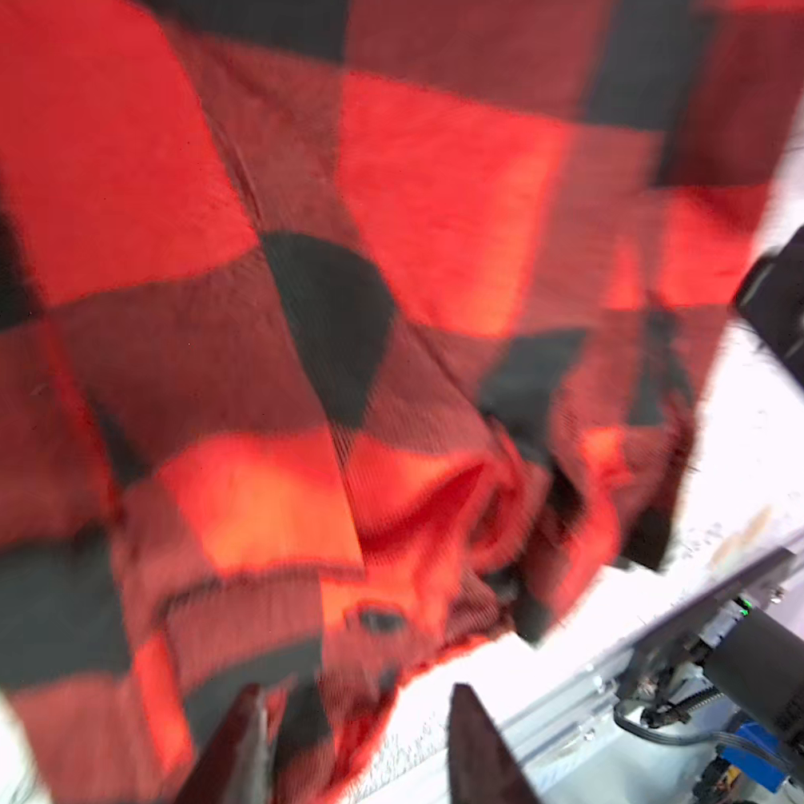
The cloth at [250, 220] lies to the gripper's left.
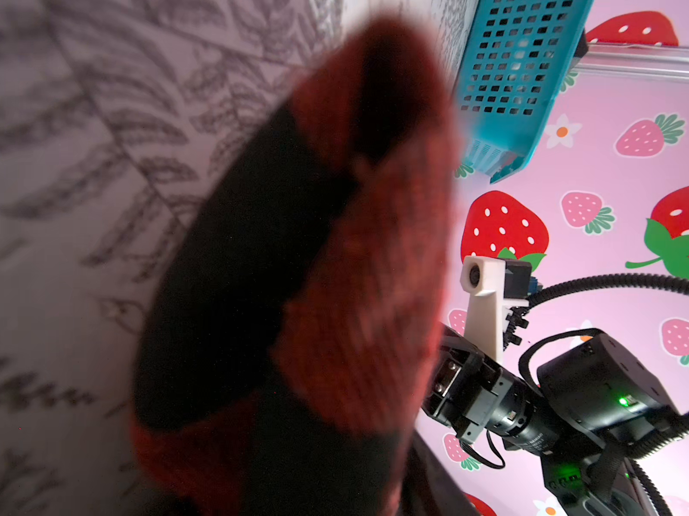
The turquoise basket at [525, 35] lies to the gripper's right.
